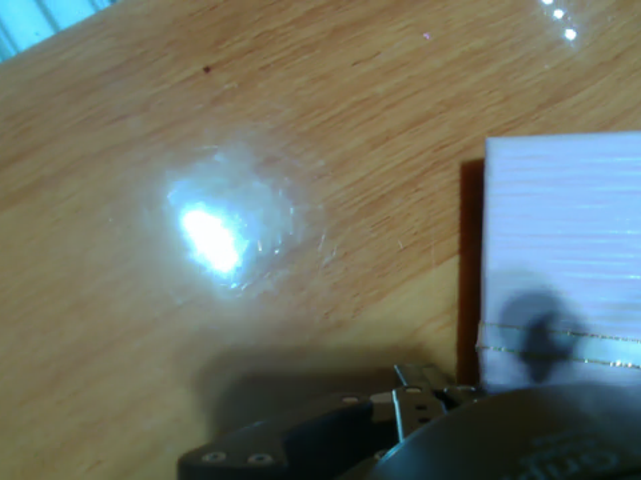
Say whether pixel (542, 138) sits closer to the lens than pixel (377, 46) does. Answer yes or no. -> yes
